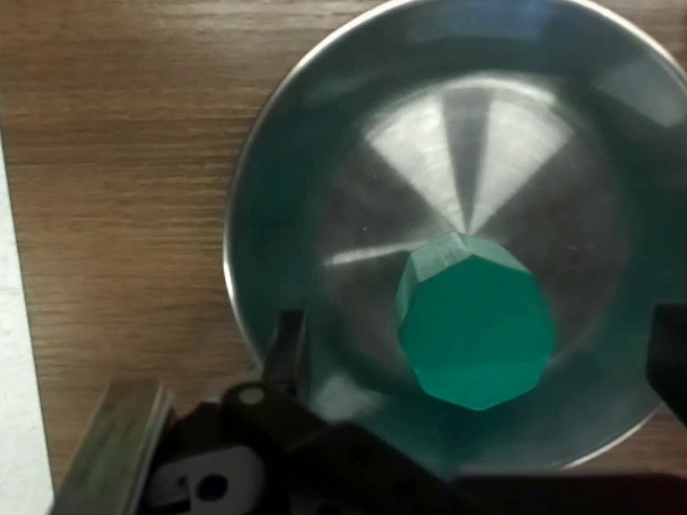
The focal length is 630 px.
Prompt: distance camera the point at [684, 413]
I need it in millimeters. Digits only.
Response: 140

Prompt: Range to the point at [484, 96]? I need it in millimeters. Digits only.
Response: 177

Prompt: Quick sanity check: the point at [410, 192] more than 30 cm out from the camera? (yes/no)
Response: no

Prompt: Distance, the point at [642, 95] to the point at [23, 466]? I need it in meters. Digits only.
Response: 1.063

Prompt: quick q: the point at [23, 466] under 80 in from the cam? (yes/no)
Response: yes

